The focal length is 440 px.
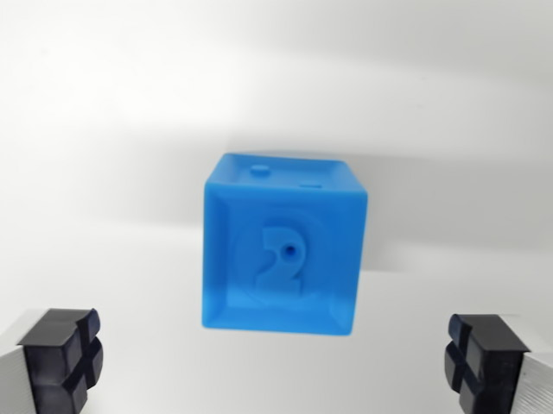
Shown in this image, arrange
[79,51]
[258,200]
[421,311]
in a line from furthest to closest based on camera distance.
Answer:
[421,311]
[79,51]
[258,200]

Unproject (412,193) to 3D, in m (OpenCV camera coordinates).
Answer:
(0.056, -0.007, 0.192)

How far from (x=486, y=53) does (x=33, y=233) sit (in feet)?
0.68

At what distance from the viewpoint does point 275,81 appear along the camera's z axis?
17.8 cm

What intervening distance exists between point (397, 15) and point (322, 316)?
11.9 centimetres

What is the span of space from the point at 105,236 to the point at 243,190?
8.9 centimetres

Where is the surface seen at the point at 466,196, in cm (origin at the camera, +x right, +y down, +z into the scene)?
(8.0, -0.5, 19.2)

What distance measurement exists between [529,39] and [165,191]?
6.35 inches

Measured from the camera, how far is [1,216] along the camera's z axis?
195 mm

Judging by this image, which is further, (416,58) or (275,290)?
(416,58)

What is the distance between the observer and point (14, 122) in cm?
18.3

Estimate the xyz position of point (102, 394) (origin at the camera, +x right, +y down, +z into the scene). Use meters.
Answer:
(-0.091, 0.094, 0.221)

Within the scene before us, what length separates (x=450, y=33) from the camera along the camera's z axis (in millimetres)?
173

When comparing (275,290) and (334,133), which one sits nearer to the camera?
(275,290)

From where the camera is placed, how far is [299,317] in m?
0.15

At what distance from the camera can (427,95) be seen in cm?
18.0

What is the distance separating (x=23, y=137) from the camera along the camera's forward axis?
0.607ft

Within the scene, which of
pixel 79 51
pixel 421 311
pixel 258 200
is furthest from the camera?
pixel 421 311

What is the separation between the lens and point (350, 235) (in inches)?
5.79

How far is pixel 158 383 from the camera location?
0.720ft

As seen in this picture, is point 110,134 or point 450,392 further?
point 450,392

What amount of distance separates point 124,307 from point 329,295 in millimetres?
108
